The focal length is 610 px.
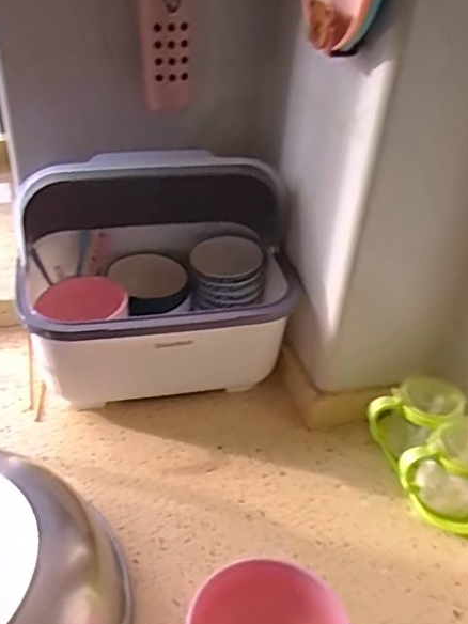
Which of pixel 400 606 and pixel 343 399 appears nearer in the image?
pixel 400 606

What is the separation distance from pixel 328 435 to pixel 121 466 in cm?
29.6

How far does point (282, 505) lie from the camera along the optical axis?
2.460 feet

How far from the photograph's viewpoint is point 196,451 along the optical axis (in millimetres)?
812

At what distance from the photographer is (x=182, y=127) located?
0.932m

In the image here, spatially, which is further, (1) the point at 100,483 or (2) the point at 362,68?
(1) the point at 100,483

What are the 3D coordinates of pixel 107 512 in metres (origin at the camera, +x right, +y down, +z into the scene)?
(-0.157, 0.248, 0.722)

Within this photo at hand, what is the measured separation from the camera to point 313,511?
747mm

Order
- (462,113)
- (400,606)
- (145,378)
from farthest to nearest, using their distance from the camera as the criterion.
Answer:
(145,378) > (462,113) > (400,606)

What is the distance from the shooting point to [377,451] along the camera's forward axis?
836 millimetres

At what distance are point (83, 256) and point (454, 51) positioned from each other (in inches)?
22.42

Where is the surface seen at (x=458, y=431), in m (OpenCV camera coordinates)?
(0.275, 0.148, 0.747)

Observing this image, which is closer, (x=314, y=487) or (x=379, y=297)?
(x=314, y=487)

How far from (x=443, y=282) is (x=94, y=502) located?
561 millimetres

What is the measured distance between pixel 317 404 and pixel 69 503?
362mm

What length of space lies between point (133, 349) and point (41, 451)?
187 mm

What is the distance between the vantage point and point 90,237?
37.43 inches

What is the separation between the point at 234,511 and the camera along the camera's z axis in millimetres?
736

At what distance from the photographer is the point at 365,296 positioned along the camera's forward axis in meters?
0.880

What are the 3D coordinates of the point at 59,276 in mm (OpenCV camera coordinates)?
(-277, -55, 954)

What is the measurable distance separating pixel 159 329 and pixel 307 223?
25.9 centimetres

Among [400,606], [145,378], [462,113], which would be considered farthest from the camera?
[145,378]

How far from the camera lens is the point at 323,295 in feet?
2.716
